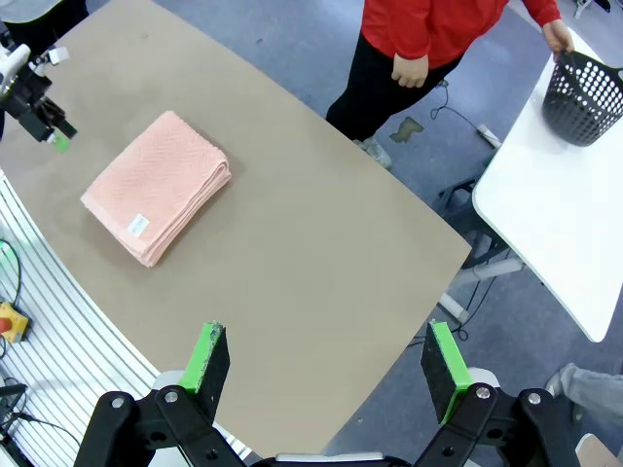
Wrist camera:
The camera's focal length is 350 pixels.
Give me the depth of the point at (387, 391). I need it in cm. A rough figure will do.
151 cm

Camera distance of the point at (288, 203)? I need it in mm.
677 mm

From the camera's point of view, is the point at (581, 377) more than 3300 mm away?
no

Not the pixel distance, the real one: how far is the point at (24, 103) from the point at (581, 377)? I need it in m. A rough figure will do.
2.38 m

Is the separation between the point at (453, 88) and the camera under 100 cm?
no

